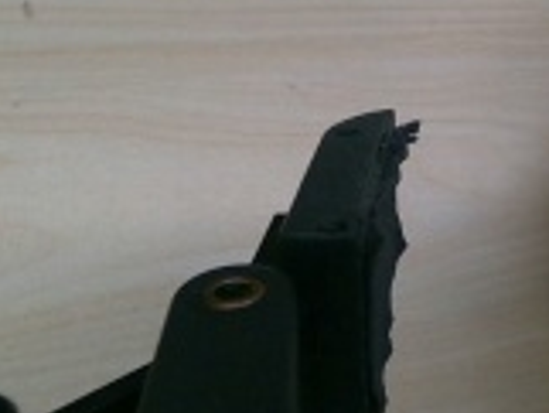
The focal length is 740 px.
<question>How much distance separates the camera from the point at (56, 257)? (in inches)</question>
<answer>Roughly 7.1 inches.</answer>
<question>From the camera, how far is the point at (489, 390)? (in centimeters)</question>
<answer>Estimated at 16.5 centimeters.</answer>
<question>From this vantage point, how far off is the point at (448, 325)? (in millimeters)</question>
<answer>Roughly 171 millimeters from the viewpoint.</answer>
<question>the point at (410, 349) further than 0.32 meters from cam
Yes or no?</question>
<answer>no</answer>
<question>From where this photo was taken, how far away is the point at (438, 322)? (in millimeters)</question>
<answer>Close to 171 millimeters.</answer>
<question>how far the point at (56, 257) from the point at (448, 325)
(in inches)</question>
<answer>Straight line: 3.5 inches.</answer>
